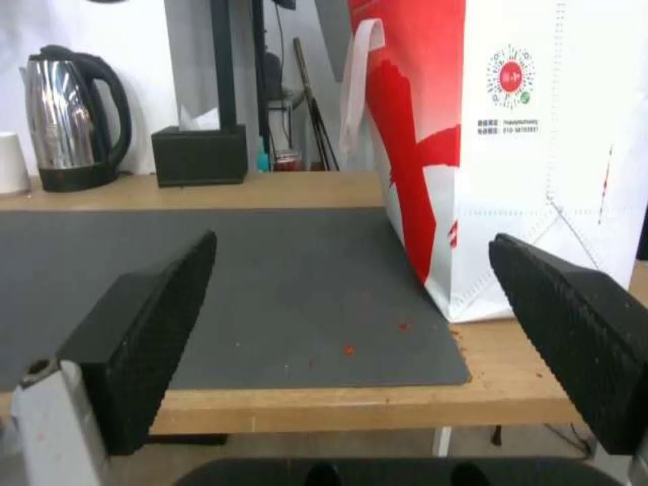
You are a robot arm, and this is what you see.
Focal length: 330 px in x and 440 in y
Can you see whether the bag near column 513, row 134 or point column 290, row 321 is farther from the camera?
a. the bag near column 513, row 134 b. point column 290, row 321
b. point column 290, row 321
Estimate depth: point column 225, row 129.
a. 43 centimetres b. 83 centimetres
b. 83 centimetres
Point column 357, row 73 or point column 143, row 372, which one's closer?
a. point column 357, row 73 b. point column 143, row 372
b. point column 143, row 372
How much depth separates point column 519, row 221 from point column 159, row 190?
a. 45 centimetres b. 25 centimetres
a. 45 centimetres
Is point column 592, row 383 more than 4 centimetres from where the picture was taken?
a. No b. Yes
b. Yes
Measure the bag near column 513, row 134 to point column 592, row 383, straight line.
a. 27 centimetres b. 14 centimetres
a. 27 centimetres
